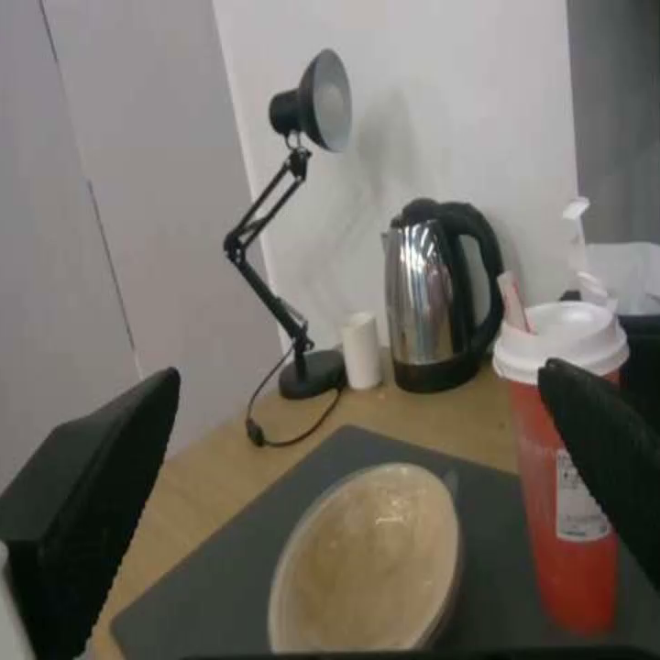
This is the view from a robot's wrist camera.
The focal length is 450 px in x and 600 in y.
### How wide is the cup at 358,331, so I know how far to open the claw? Answer in a sentence.
The real width of the cup at 358,331 is roughly 0.065 m.

### I want to know how far the beige bowl is from the camera. Answer in a sentence.
The z-distance from the camera to the beige bowl is 0.439 m.

### what is distance of the cup at 358,331 to the camera
Answer in a sentence.
The cup at 358,331 lies at roughly 0.803 m from the camera.

